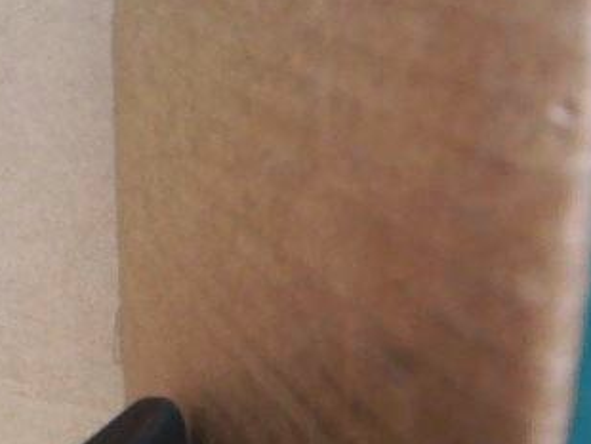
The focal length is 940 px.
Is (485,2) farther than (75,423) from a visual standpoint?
No

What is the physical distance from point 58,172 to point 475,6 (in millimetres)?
132

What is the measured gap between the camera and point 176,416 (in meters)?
0.12

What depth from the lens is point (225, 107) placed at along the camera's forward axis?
0.11 meters

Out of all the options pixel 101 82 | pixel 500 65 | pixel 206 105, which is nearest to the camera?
pixel 500 65

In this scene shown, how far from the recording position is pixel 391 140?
0.257 ft

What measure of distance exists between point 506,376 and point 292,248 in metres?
0.04

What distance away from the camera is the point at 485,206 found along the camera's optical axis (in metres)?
0.07

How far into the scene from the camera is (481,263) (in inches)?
2.73

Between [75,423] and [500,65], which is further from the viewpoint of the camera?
[75,423]

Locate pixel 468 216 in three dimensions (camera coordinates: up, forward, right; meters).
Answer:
(0.000, 0.070, 0.013)

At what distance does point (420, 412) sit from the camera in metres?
0.08

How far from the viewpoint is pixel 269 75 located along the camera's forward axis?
0.327ft

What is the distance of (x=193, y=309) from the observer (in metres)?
0.13

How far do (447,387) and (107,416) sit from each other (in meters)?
0.13

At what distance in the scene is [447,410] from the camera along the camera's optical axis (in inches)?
2.95

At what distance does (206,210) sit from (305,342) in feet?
0.10

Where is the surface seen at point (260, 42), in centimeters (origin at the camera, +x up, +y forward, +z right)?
(1.9, 10.1, -0.4)

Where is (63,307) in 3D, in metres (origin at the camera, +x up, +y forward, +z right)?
(-0.017, 0.193, -0.045)

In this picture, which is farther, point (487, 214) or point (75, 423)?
point (75, 423)

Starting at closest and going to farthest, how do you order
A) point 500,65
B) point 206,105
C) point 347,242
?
1. point 500,65
2. point 347,242
3. point 206,105

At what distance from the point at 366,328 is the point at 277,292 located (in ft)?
0.06

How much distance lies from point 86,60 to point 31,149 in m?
0.02
